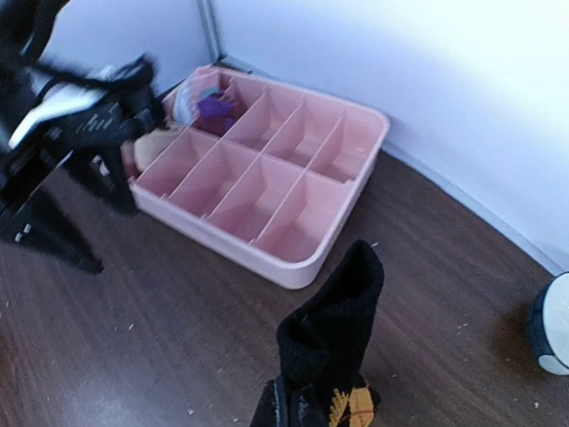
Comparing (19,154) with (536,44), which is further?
(536,44)

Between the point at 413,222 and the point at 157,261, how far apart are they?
325mm

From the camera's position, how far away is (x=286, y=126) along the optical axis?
415 millimetres

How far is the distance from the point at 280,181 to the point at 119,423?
344 millimetres

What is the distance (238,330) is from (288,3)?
47.0cm

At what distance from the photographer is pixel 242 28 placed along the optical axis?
1.885 feet

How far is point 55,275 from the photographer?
0.39m

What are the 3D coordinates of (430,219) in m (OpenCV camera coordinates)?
(0.187, 0.008, 0.397)

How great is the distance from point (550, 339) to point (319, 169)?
334mm

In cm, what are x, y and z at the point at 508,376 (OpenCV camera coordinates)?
(24.8, 18.0, 27.7)

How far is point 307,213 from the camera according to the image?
1.336 feet

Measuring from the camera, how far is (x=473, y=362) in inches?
11.53

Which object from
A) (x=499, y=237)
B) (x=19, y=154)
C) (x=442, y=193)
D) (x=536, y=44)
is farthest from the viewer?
(x=442, y=193)

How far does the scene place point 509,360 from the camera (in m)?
0.29

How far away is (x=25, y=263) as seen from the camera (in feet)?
1.30

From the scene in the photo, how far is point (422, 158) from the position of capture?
45.1 centimetres

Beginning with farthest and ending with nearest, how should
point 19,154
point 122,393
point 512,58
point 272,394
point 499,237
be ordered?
point 499,237
point 122,393
point 512,58
point 19,154
point 272,394

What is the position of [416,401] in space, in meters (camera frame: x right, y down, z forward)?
(0.134, 0.190, 0.279)

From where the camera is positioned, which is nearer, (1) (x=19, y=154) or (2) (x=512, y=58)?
(1) (x=19, y=154)

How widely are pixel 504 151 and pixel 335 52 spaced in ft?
0.91

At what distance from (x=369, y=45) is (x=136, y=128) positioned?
363 mm

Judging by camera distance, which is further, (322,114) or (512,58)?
(322,114)

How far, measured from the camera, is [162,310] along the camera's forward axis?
1.159 feet
